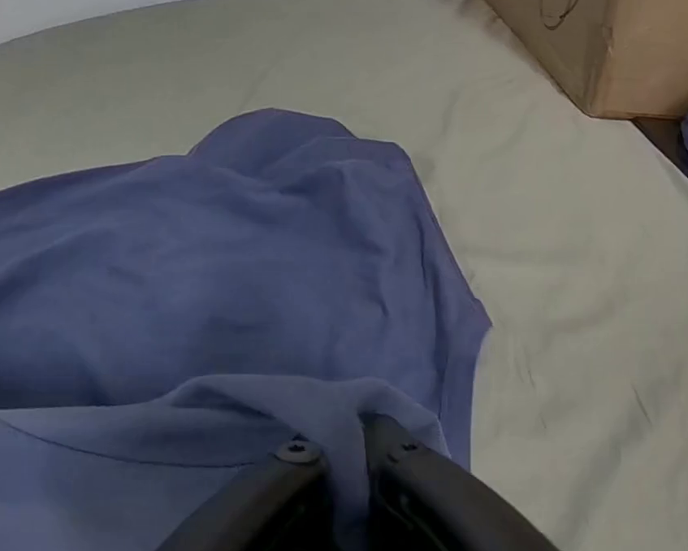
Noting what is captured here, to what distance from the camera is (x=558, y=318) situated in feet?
0.94

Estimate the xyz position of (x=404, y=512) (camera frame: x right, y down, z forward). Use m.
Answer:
(0.011, 0.045, 0.080)

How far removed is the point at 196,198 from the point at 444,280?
205 millimetres

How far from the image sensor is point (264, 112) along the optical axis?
0.41 metres

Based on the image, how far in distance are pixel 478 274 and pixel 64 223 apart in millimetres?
332

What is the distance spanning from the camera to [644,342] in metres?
0.27

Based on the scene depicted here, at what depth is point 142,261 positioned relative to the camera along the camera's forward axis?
0.32 meters

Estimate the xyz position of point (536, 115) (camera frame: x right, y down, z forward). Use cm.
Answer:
(21.1, -17.1, 45.5)

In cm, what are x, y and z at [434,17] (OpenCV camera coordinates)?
(14.8, -42.1, 66.8)

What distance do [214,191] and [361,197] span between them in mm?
120

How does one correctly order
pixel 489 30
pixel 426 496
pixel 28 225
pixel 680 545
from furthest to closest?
pixel 489 30 → pixel 28 225 → pixel 680 545 → pixel 426 496

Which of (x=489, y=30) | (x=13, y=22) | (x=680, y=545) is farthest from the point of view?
(x=13, y=22)

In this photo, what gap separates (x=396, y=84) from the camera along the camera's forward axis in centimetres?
50.7

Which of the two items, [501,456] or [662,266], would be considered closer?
[501,456]

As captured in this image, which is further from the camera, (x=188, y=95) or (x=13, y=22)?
(x=13, y=22)

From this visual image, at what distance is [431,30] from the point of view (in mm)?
626

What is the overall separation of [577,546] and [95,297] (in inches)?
13.25

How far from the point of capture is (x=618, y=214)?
346 mm

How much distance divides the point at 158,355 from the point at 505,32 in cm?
66.5

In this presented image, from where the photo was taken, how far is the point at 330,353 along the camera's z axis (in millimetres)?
277

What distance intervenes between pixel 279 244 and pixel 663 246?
0.31m

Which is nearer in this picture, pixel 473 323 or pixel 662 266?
pixel 473 323

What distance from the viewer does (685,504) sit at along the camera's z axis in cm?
19.5
